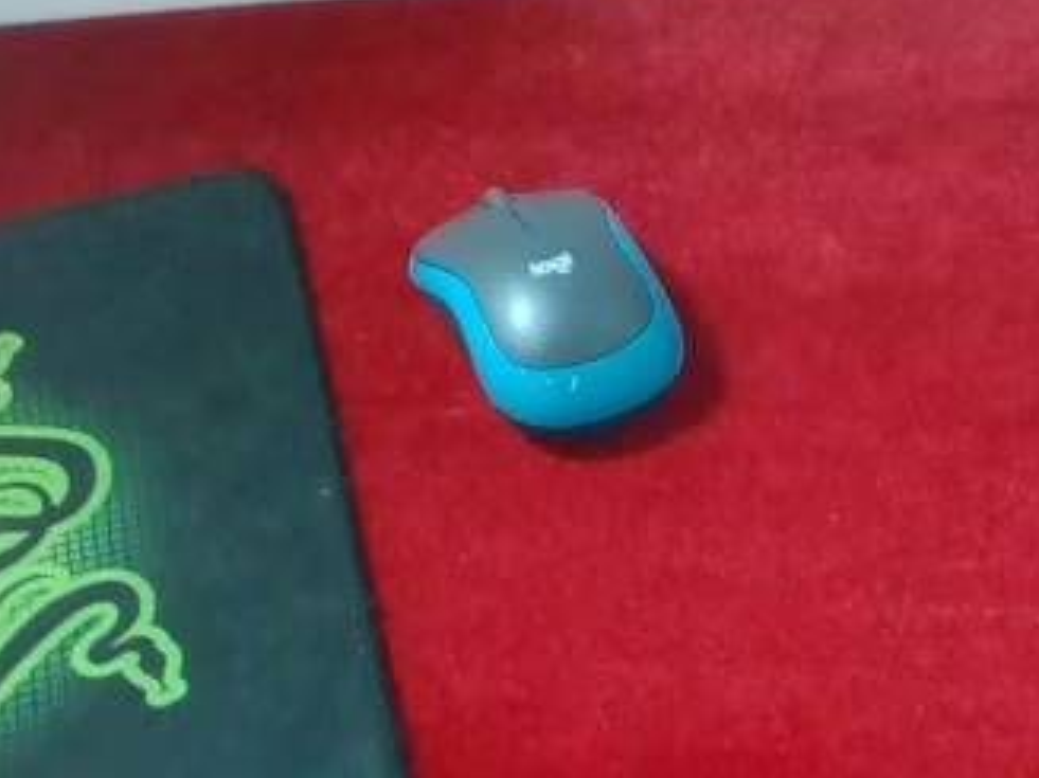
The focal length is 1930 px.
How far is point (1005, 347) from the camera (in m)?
0.482
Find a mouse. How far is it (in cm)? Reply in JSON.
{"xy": [557, 303], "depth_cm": 45.2}
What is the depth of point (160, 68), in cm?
58.0
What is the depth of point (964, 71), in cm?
55.4
